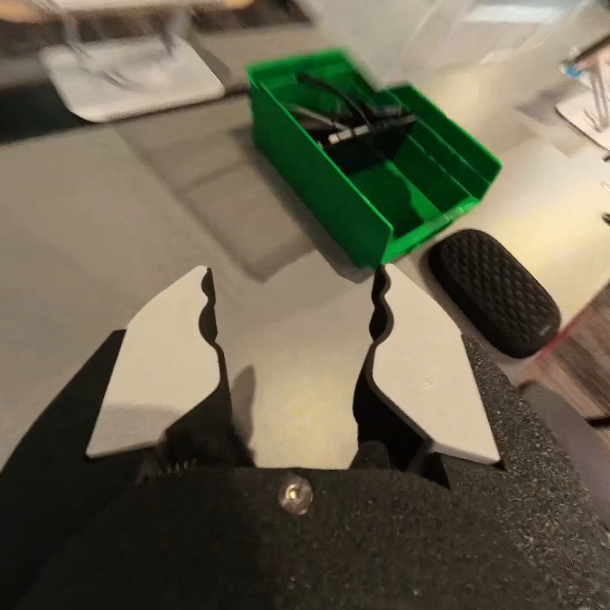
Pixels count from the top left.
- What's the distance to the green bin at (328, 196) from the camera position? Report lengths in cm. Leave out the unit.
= 35.1
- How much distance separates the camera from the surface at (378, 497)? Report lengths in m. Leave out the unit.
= 0.052
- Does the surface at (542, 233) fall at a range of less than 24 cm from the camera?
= no
